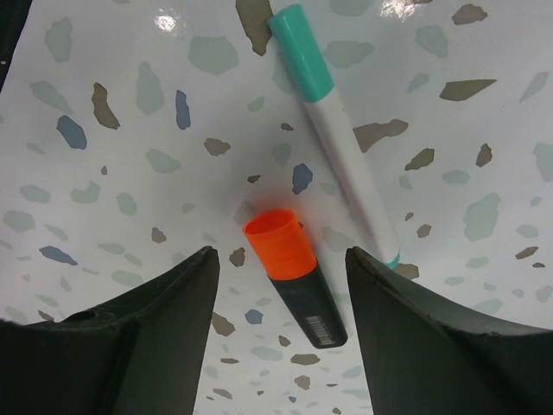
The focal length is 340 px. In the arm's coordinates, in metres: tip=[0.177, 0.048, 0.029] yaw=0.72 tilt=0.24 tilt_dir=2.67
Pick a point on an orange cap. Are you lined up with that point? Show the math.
Orange cap: at (289, 276)
Going straight down, the gripper lands at: (281, 241)
Gap right in the image ≈ 0.003 m
Gap up in the image ≈ -0.022 m
Image right, in the arm's axes = (cos(yaw), sin(yaw)) = (cos(0.72), sin(0.72)) = (0.752, 0.659)
Image up, in the arm's axes = (-sin(yaw), cos(yaw)) = (-0.659, 0.752)
Move = gap right · image right + gap up · image up = 0.003 · (0.752, 0.659) + (-0.022) · (-0.659, 0.752) = (0.017, -0.015) m
New position = tip + move = (0.177, 0.048) + (0.017, -0.015) = (0.194, 0.033) m
Length of the move = √(0.017² + (-0.015)²) = 0.023 m
Lined up (within 0.02 m)? 0.023 ≥ 0.02, so no
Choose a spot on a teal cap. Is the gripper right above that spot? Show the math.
Teal cap: at (302, 55)
Going straight down, the gripper lands at: (281, 241)
Gap right in the image ≈ 0.006 m
Gap up in the image ≈ 0.078 m
Image right, in the arm's axes = (cos(yaw), sin(yaw)) = (cos(0.72), sin(0.72)) = (0.752, 0.659)
Image up, in the arm's axes = (-sin(yaw), cos(yaw)) = (-0.659, 0.752)
Move = gap right · image right + gap up · image up = 0.006 · (0.752, 0.659) + 0.078 · (-0.659, 0.752) = (-0.047, 0.063) m
New position = tip + move = (0.177, 0.048) + (-0.047, 0.063) = (0.130, 0.111) m
Length of the move = √((-0.047)² + 0.063²) = 0.079 m
Lined up (within 0.02 m)? 0.079 ≥ 0.02, so no
